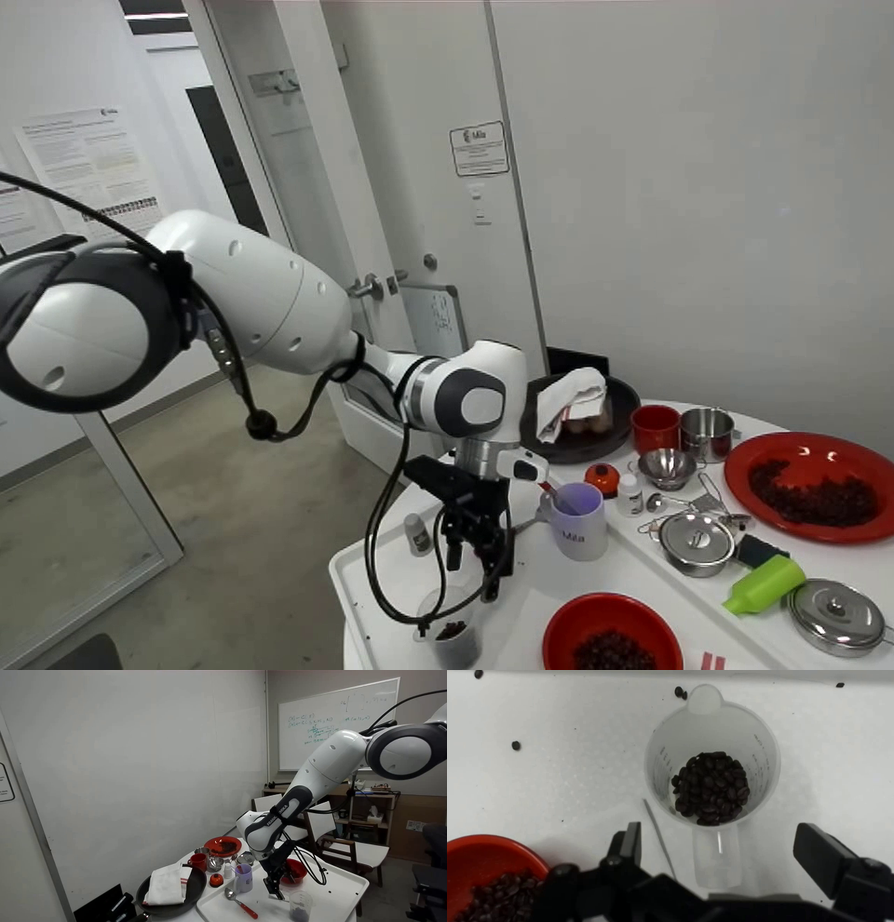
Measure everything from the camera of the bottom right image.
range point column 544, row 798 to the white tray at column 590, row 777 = 2.0 inches
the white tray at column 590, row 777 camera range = 10.8 inches
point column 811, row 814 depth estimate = 9.5 inches
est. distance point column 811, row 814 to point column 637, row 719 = 7.1 inches
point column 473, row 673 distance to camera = 12.5 inches
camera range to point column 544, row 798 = 11.0 inches
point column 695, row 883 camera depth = 9.6 inches
